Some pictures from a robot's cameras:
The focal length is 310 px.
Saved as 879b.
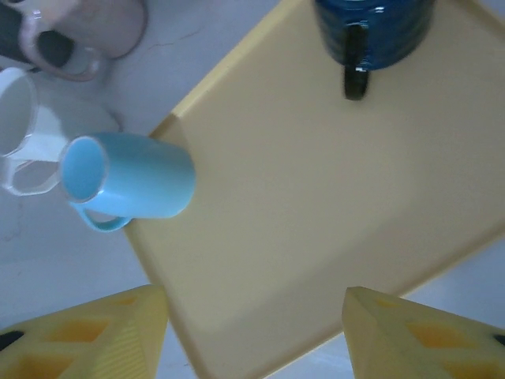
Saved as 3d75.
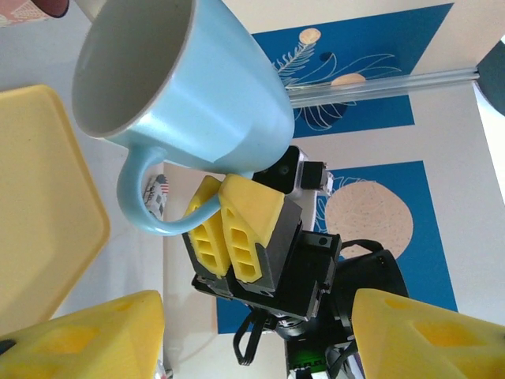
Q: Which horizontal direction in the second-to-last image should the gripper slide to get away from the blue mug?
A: right
